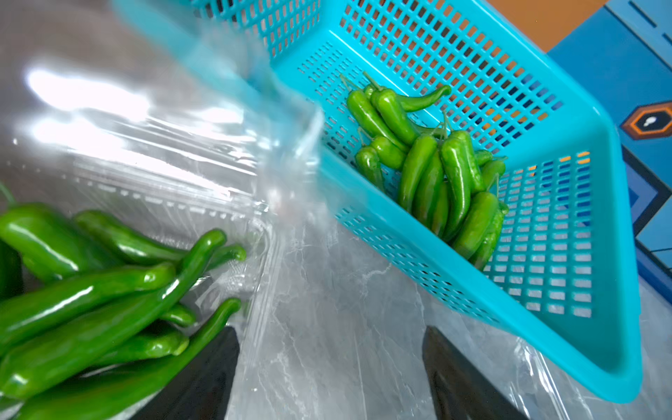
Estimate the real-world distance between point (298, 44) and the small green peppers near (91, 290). Taking depth into account, point (298, 44) and the small green peppers near (91, 290) are 274 mm apart.
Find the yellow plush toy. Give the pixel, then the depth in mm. I can't tell, because I don't see any yellow plush toy.
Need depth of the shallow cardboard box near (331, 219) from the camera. I can't answer that: there isn't a shallow cardboard box in the photo.
